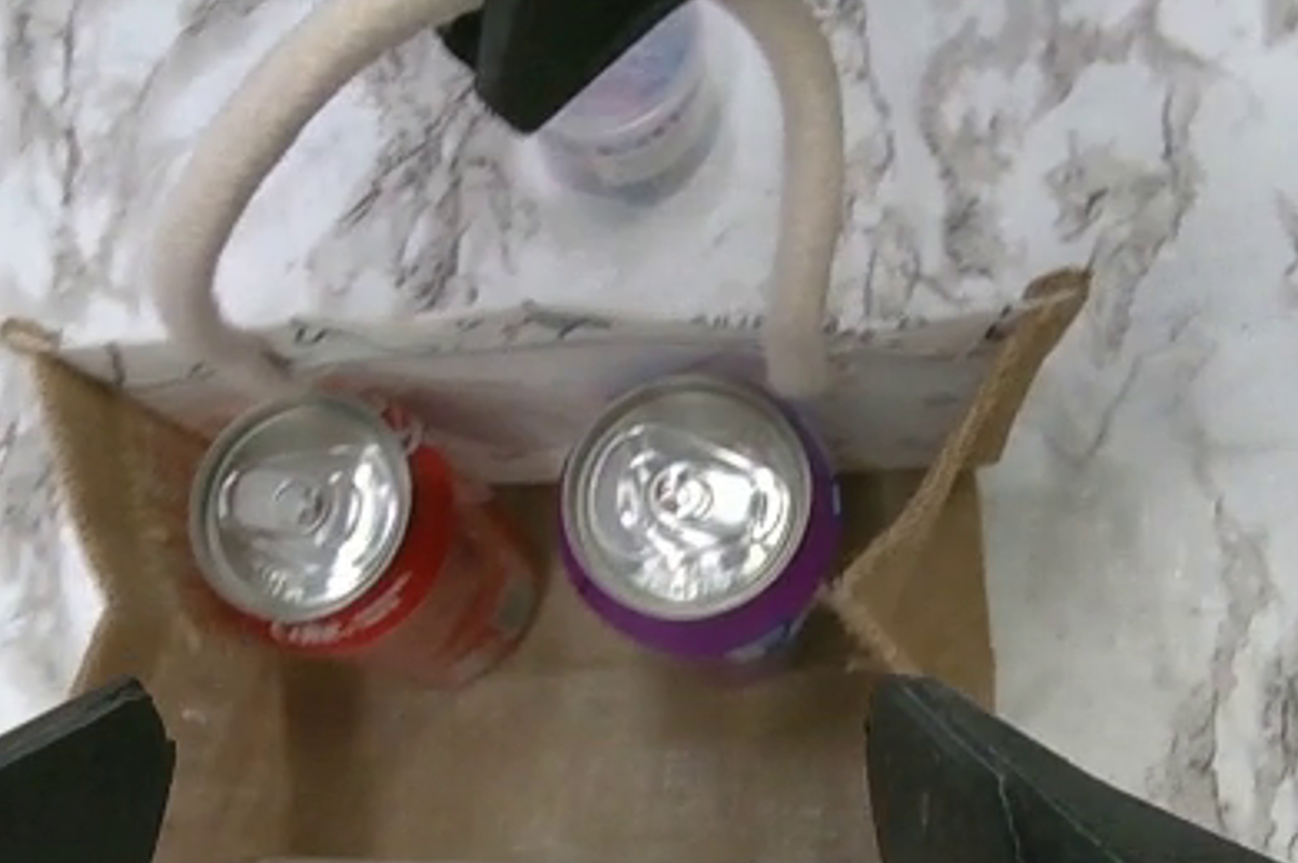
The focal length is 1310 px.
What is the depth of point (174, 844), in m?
0.313
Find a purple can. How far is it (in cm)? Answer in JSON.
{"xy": [702, 512], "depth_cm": 28.3}
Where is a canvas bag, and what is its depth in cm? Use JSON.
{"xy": [400, 844], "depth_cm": 39.4}
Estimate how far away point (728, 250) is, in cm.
41.7
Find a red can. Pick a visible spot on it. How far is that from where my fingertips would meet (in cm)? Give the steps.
Where the fingertips would meet: pixel (513, 707), depth ~ 14.9 cm
Red can: pixel (346, 542), depth ~ 29.7 cm
Ahead = object depth - fingertip depth = 29.7 - 14.9 = 14.8 cm
Right of the fingertips ~ -4.5 cm
Down from the fingertips ~ -1.9 cm
Total distance = sqrt(ahead**2 + right**2 + down**2) = sqrt(14.8**2 + (-4.5)**2 + (-1.9)**2) = 15.6 cm
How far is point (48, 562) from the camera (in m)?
0.440
